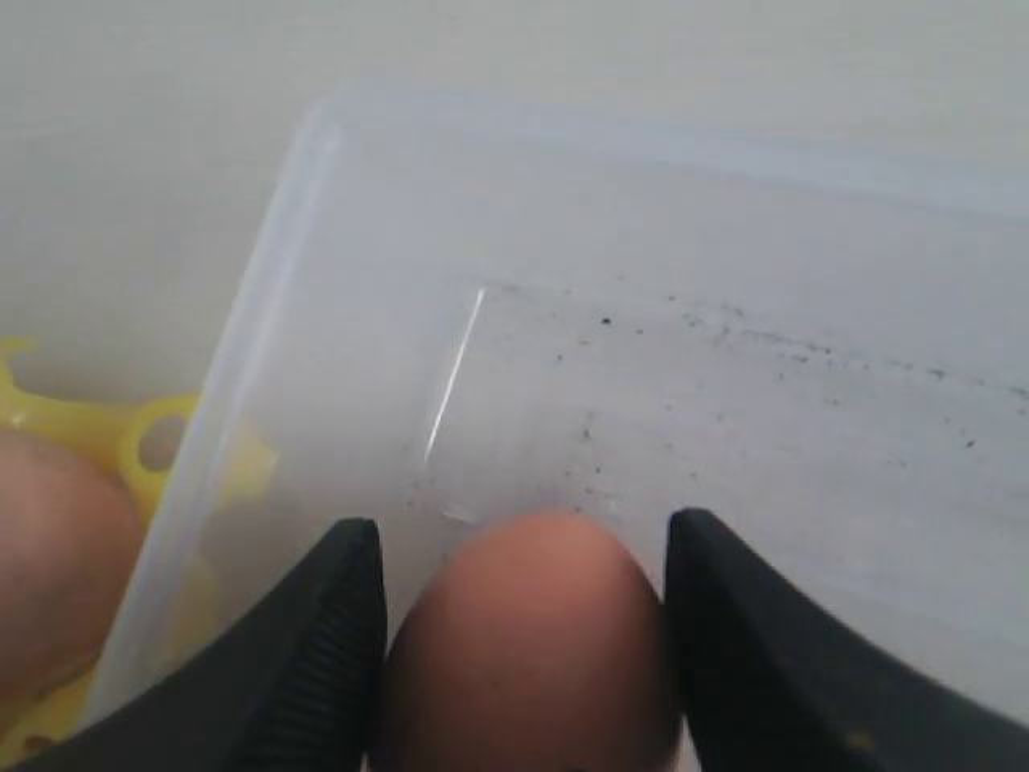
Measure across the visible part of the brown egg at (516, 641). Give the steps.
Real size ≈ 3.7 cm
Edges: (396, 641), (664, 641)
Size in pixels = 664 − 396 = 268 px
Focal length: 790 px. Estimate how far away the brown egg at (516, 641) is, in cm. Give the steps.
Depth = focal length × real size ÷ size in pixels = 790 × 3.7 ÷ 268 = 10.9 cm
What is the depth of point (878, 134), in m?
0.147
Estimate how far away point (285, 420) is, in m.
0.164
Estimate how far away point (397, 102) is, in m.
0.176
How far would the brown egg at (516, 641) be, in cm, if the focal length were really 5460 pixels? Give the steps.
Depth = focal length × real size ÷ size in pixels = 5460 × 3.7 ÷ 268 = 75.4 cm
